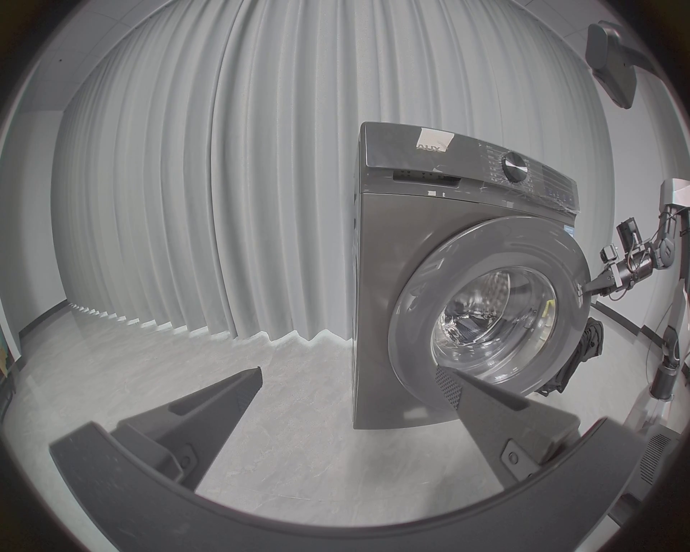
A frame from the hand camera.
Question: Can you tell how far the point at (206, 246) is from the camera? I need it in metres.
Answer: 0.819 m

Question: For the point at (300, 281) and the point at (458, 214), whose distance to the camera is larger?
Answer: The point at (300, 281)

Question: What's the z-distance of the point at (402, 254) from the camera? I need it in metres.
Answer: 0.320 m

